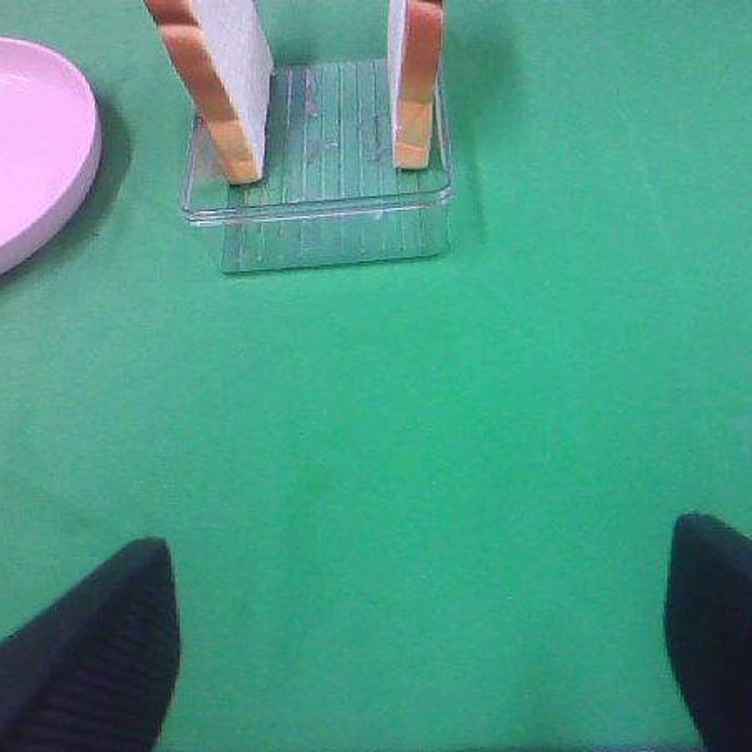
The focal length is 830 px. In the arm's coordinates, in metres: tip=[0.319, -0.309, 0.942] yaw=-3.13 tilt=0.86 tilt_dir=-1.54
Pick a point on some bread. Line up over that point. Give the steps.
Bread: at (215, 40)
Where the gripper would land: (403, 732)
Error right in the image ≈ -0.084 m
Error up in the image ≈ 0.283 m
Image right, in the arm's axes = (cos(yaw), sin(yaw)) = (cos(-3.13), sin(-3.13)) = (-1.000, -0.012)
Image up, in the arm's axes = (-sin(yaw), cos(yaw)) = (0.012, -1.000)
Move = error right × image right + error up × image up = -0.084 × (-1.000, -0.012) + 0.283 × (0.012, -1.000) = (0.087, -0.282) m
Goal = tip + move = (0.319, -0.309) + (0.087, -0.282) = (0.406, -0.591) m
Length of the move = √(0.087² + (-0.282)²) = 0.295 m
Already lined up (within 0.02 m)? 0.295 ≥ 0.02, so no
